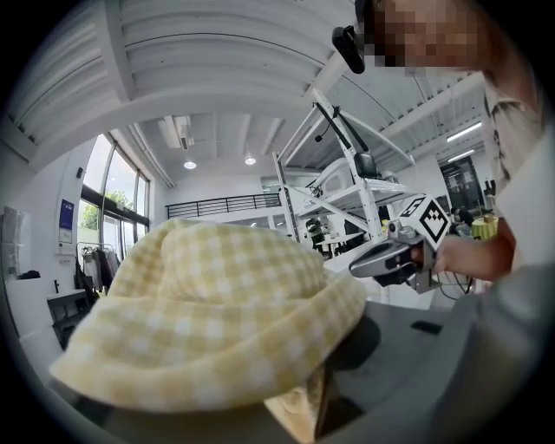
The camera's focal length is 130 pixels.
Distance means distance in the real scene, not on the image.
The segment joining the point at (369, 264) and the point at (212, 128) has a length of 6.32 m.
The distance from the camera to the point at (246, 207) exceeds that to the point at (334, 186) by 6.23 m.
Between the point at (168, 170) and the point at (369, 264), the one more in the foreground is the point at (369, 264).
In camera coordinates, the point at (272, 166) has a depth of 7.65 m.
